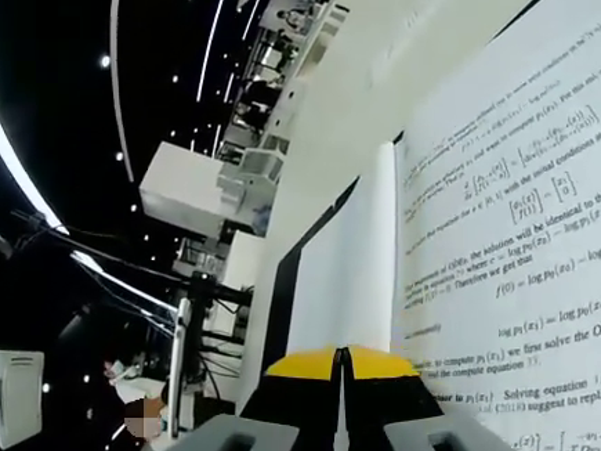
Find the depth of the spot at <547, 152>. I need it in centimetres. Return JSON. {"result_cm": 6.1}
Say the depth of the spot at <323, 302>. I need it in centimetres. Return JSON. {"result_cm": 20.8}
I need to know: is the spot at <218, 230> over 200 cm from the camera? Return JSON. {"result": true}
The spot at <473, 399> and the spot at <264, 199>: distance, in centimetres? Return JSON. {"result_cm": 379.5}
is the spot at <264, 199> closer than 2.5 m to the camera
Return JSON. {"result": false}
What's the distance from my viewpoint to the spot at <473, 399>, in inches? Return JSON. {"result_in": 2.4}
